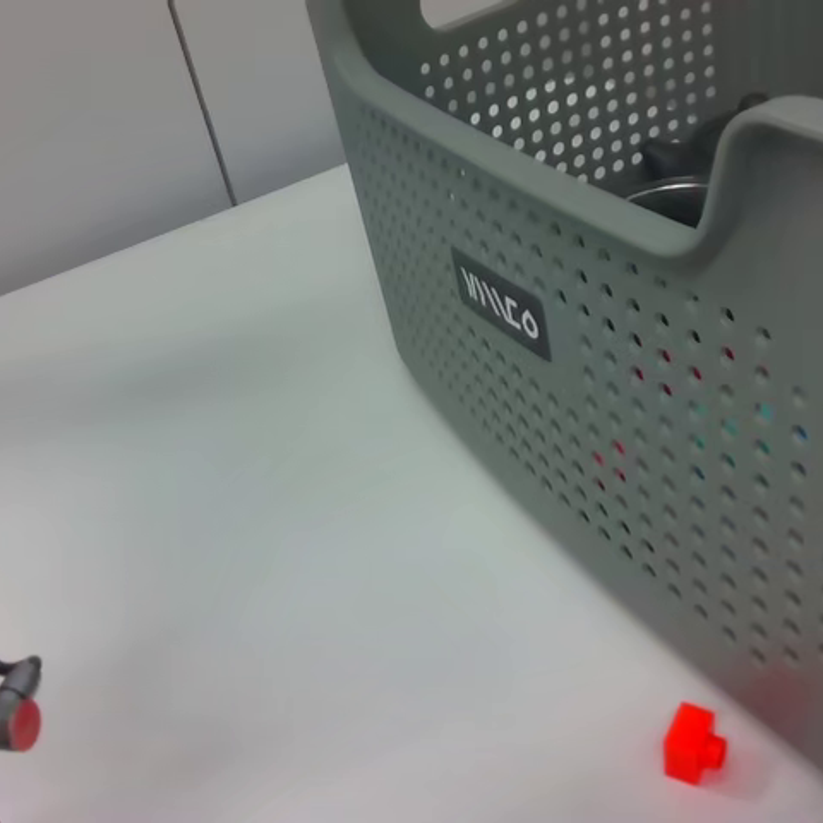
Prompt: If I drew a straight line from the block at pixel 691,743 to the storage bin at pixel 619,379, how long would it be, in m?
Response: 0.103 metres

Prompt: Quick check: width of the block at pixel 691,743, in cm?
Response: 1.7 centimetres

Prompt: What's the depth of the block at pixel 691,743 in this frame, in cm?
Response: 28.5 centimetres

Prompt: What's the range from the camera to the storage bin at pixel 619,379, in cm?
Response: 27.0 centimetres

